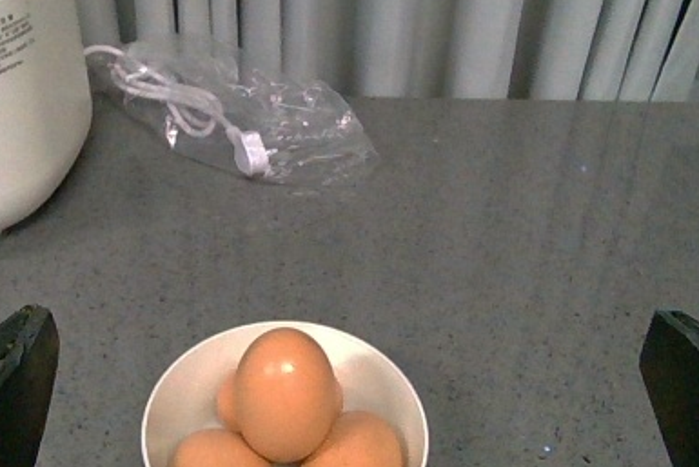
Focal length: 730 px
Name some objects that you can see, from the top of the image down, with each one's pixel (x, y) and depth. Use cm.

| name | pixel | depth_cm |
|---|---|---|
| power cord in plastic bag | [211, 108] | 60.1 |
| brown egg | [287, 391] | 28.2 |
| brown egg | [226, 406] | 32.6 |

